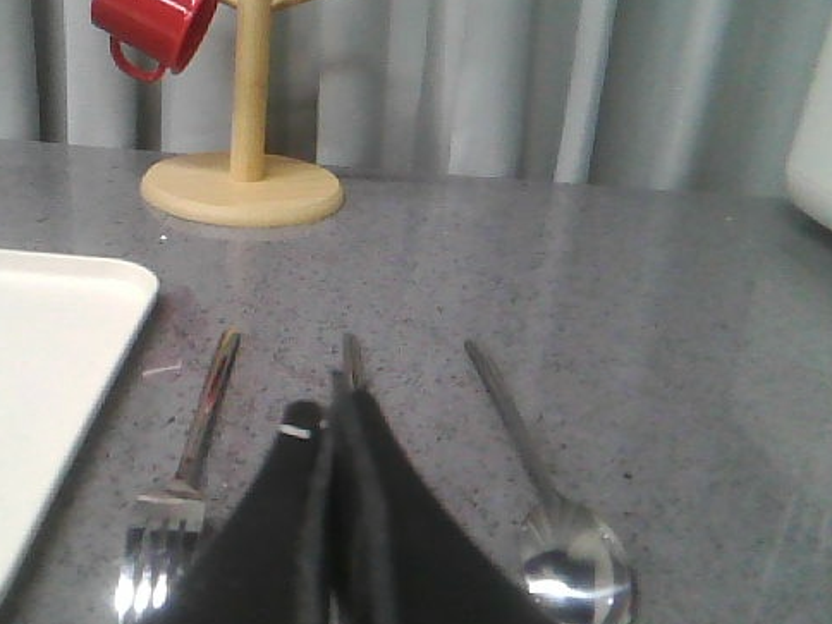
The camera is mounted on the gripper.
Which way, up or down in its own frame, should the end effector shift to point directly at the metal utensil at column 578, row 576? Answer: down
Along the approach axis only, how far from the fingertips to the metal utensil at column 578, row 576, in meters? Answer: 0.124 meters
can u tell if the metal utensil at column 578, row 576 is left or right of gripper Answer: right
